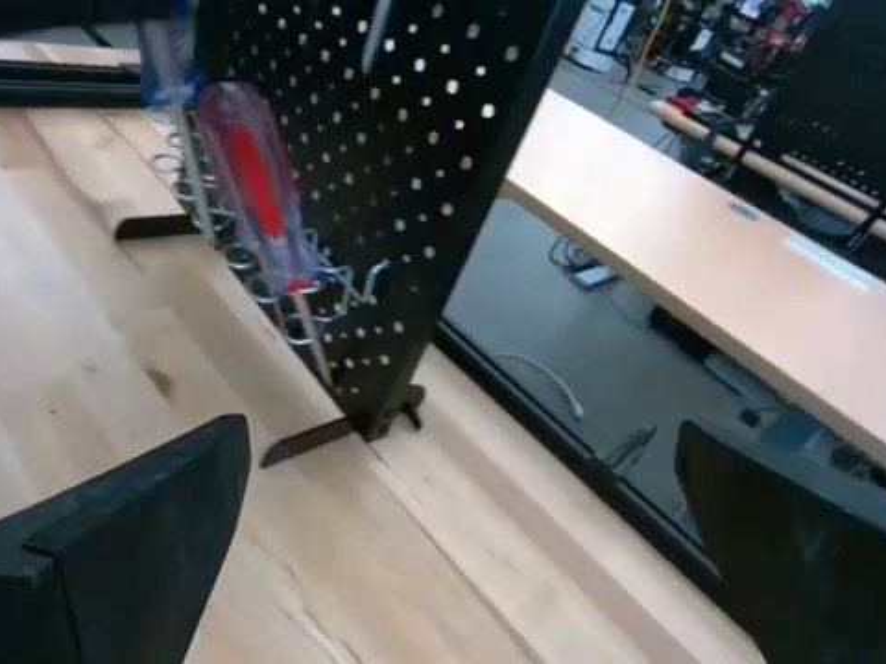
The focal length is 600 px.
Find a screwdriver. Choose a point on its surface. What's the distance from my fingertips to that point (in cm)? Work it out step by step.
Where the fingertips would meet: pixel (465, 436), depth: about 10.9 cm
Screwdriver: pixel (235, 122), depth: about 26.6 cm
Forward = object depth - fingertip depth = 26.6 - 10.9 = 15.7 cm
Right of the fingertips: about -8.8 cm
Down from the fingertips: about -11.4 cm
Distance = sqrt(forward^2 + right^2 + down^2) = sqrt(15.7^2 + (-8.8)^2 + (-11.4)^2) = 21.3 cm
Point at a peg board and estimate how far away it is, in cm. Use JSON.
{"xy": [403, 131], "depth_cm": 30.5}
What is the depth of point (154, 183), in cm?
57.5
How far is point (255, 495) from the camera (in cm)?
35.3
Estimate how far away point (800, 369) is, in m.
0.82
